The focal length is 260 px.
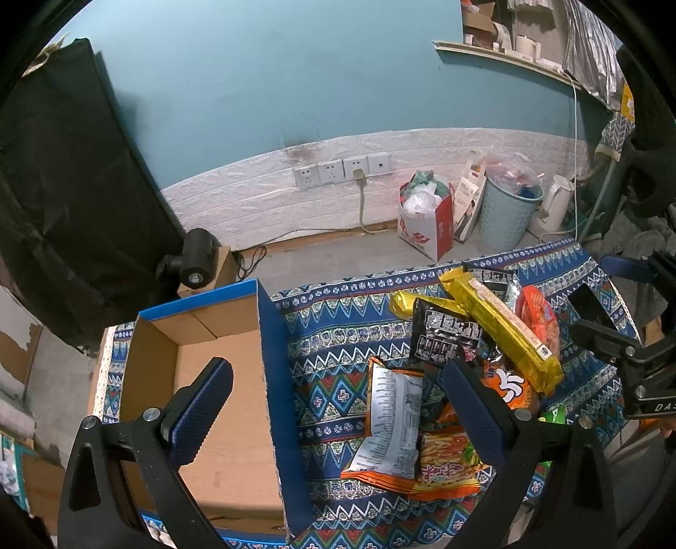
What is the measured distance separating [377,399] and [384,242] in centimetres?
80.1

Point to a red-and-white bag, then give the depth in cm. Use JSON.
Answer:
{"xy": [427, 224], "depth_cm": 76.0}

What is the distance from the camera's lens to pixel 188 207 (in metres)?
0.842

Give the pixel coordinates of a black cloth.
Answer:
(64, 190)

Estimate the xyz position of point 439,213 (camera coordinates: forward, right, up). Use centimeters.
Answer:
(73.6, 31.7, 21.8)

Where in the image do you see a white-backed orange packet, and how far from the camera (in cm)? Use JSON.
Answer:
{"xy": [393, 418], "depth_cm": 24.5}

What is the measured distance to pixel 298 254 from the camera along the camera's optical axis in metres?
1.027

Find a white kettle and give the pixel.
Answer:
(554, 203)

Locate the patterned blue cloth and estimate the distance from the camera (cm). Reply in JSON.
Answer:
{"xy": [338, 338], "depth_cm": 35.6}

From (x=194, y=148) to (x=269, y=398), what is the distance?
0.824 m

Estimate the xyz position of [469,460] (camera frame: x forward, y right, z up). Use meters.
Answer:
(0.209, 0.146, -0.193)

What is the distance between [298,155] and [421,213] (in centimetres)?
43.4

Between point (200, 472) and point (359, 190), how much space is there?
0.929 metres

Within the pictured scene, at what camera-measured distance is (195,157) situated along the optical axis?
0.702 m

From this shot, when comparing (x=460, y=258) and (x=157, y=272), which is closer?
(x=157, y=272)

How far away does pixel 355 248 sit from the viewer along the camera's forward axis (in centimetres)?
100.5

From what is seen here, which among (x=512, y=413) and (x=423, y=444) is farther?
(x=423, y=444)

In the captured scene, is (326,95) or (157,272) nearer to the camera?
(326,95)

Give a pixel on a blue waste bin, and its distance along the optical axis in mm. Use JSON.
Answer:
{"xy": [507, 211], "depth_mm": 747}

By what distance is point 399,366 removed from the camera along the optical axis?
1.107ft

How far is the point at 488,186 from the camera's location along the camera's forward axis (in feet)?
2.478

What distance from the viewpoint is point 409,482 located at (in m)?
0.216

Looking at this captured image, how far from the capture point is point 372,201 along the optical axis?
0.943 metres
